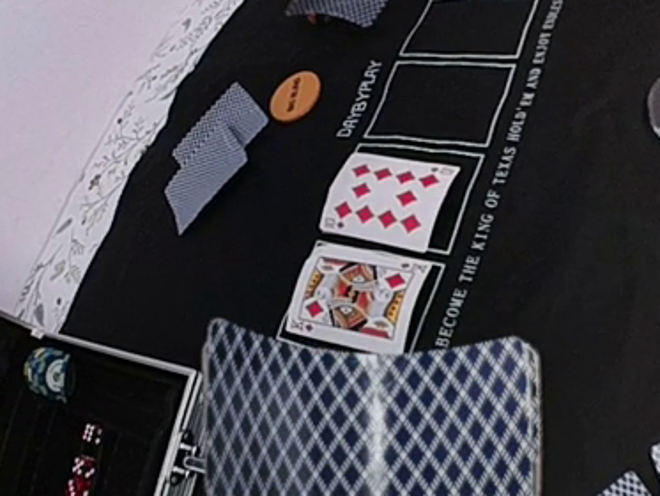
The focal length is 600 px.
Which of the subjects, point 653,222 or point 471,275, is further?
point 471,275

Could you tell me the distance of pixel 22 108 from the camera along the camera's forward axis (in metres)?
0.569

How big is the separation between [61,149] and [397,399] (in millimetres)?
628

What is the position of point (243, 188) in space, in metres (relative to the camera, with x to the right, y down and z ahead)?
(-0.068, -0.046, 0.467)

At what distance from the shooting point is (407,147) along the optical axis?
397 millimetres

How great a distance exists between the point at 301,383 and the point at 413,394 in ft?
0.049

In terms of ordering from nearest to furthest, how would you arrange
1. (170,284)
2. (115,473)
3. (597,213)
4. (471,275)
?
(597,213)
(471,275)
(115,473)
(170,284)

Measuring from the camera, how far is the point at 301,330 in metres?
0.375

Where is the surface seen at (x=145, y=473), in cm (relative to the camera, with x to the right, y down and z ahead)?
(-11.4, 13.5, 33.9)

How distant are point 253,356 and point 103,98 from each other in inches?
25.37

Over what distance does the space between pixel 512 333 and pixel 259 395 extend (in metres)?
0.250

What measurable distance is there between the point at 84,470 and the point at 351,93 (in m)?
0.346

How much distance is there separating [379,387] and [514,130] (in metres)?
0.317

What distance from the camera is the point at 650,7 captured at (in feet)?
1.149

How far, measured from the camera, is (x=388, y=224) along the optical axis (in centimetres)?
37.3

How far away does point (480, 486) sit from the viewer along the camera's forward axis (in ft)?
0.243

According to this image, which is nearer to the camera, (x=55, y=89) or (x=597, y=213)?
(x=597, y=213)

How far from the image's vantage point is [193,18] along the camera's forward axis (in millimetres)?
666

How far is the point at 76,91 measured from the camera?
616 mm

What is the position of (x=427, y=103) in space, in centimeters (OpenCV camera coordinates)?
(6.7, -10.1, 40.9)

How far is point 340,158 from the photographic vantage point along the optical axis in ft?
1.402

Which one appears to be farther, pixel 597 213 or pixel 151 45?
pixel 151 45

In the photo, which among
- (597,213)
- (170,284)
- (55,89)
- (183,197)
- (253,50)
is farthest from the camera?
(55,89)
